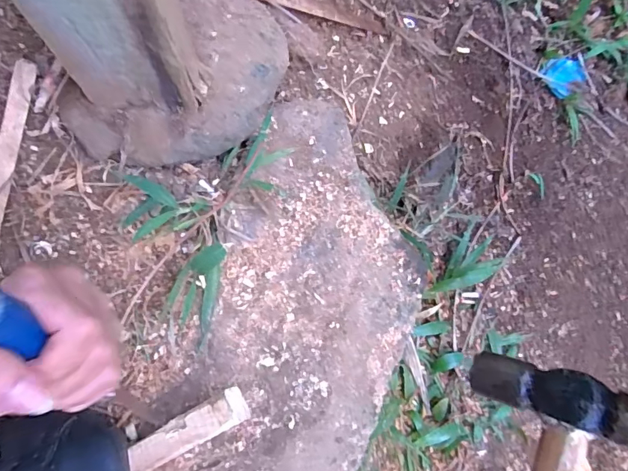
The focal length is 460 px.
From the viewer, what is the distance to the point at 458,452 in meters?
0.675

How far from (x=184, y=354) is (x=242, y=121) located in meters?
0.243

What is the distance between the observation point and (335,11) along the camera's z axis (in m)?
0.608

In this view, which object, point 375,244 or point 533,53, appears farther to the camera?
point 533,53

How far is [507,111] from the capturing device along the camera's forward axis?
0.718 m

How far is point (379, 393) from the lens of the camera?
48.5cm

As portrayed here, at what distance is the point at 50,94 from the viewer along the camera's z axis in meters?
0.428

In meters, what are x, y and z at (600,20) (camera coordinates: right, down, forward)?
(0.509, -0.384, 0.810)

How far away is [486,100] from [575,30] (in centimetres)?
23.3

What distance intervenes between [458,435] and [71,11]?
67.8cm

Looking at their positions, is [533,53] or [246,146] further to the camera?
[533,53]

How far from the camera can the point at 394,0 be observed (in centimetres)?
64.6

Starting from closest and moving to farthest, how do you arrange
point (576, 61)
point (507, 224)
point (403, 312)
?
point (403, 312) < point (507, 224) < point (576, 61)

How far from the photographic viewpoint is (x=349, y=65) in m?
0.603

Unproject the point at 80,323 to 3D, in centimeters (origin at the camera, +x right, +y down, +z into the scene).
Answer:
(-11.4, 4.3, 22.2)

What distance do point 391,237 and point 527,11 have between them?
20.74 inches

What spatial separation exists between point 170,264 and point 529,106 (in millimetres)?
608

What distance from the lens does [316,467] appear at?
0.456 meters

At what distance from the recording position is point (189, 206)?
18.45 inches

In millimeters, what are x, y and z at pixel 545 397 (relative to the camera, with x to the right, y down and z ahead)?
(85, 60, 168)

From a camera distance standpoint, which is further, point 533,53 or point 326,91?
point 533,53

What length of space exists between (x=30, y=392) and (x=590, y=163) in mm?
858

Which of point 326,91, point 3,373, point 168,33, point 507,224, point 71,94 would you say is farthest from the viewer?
point 507,224
